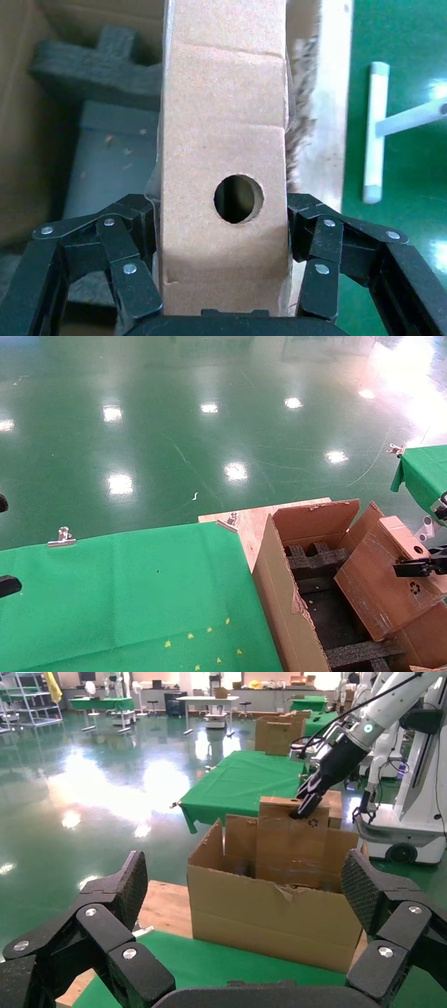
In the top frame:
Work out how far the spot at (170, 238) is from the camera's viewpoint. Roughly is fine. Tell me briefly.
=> About 4 inches.
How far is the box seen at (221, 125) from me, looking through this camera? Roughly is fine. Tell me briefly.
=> Roughly 5 inches from the viewpoint.
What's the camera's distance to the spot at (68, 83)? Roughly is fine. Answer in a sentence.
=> The spot at (68, 83) sits about 15 inches away.
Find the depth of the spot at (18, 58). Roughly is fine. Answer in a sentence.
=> I'd say 14 inches.
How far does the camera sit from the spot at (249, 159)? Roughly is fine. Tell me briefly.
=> Roughly 5 inches.
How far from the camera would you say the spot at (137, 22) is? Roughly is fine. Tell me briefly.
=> Approximately 16 inches.
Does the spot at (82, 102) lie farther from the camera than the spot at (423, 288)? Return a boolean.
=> True
